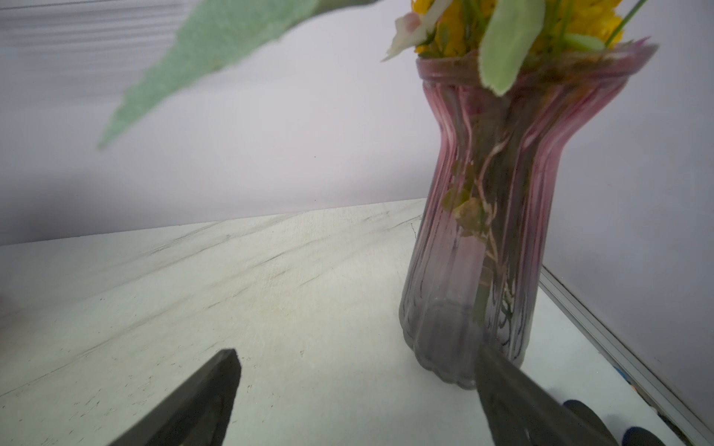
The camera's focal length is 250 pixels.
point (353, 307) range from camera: 271 mm
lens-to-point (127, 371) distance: 228 mm
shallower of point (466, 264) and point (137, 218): Point (466, 264)
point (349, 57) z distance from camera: 377 mm
